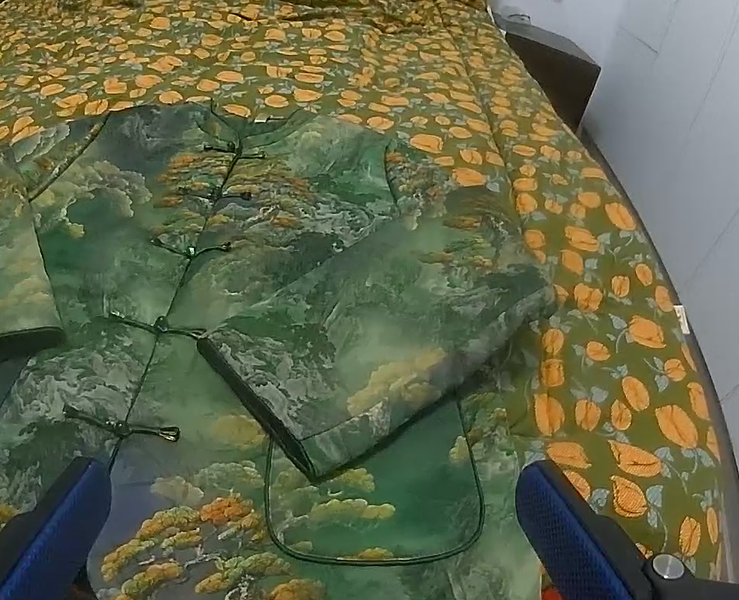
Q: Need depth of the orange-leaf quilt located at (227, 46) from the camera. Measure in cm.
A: 87.4 centimeters.
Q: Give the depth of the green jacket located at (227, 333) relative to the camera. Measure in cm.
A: 33.5 centimeters.
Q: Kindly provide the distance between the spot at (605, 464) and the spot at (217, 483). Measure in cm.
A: 29.9 centimeters.
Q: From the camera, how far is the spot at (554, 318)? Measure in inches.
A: 19.1 inches.
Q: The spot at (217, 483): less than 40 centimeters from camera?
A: Yes.
